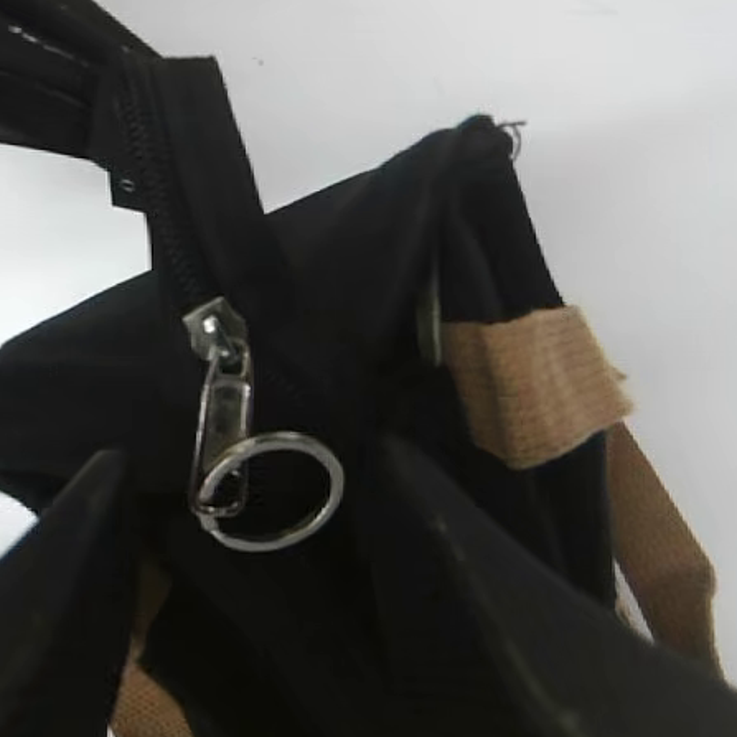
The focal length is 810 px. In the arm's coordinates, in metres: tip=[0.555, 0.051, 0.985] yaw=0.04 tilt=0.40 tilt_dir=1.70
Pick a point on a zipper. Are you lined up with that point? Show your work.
Zipper: pixel (231, 434)
Where the gripper would land: (262, 484)
Error right in the picture ≈ -0.006 m
Error up in the picture ≈ 0.010 m
Picture right, in the arm's axes = (cos(yaw), sin(yaw)) = (cos(0.04), sin(0.04)) = (0.999, 0.040)
Picture up, in the arm's axes = (-sin(yaw), cos(yaw)) = (-0.040, 0.999)
Move = error right × picture right + error up × picture up = -0.006 × (0.999, 0.040) + 0.010 × (-0.040, 0.999) = (-0.006, 0.010) m
Target = tip + move = (0.555, 0.051) + (-0.006, 0.010) = (0.549, 0.061) m
Length of the move = √((-0.006)² + 0.010²) = 0.012 m
Lined up (within 0.02 m)? 0.012 < 0.02, so yes
